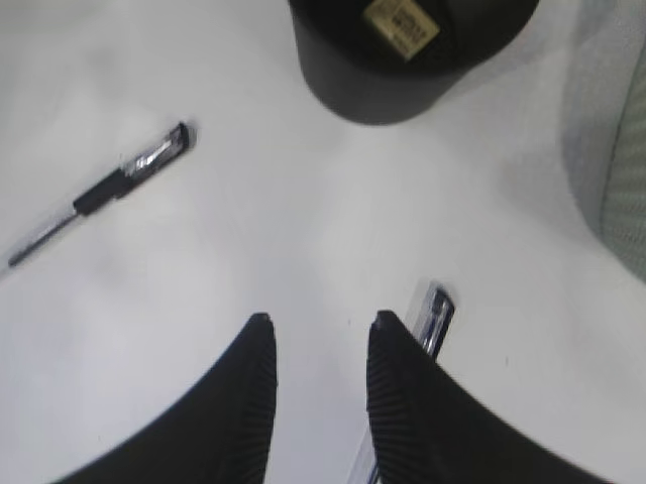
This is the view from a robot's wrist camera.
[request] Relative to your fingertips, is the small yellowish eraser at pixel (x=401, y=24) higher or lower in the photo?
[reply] Higher
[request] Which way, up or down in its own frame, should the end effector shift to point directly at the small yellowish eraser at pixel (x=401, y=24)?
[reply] Up
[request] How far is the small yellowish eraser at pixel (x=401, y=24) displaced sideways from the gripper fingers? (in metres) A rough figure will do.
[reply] Right: 0.04 metres
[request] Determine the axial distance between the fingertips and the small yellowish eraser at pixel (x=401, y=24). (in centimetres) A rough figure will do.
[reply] About 15 centimetres
